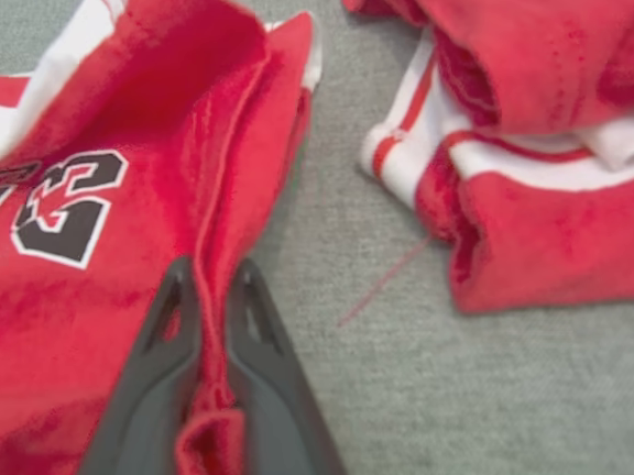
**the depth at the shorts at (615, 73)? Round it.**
roughly 11 cm

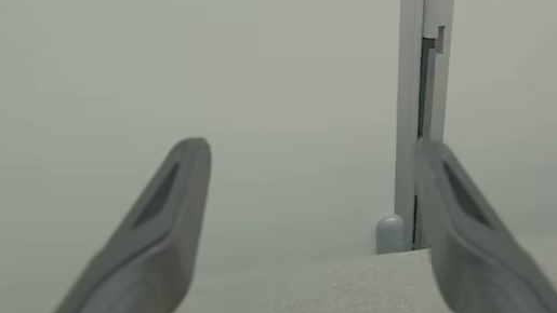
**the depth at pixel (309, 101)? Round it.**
roughly 66 cm

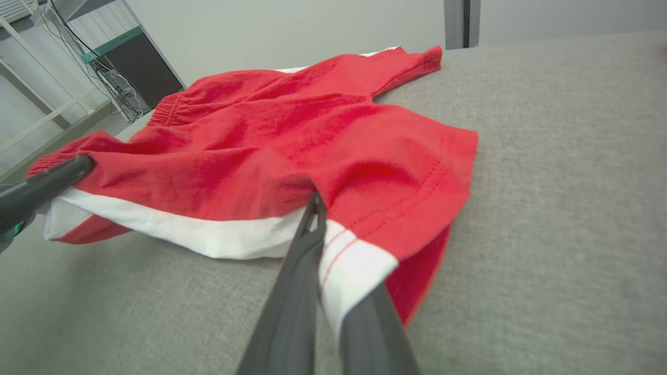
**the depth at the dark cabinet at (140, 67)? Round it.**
roughly 175 cm

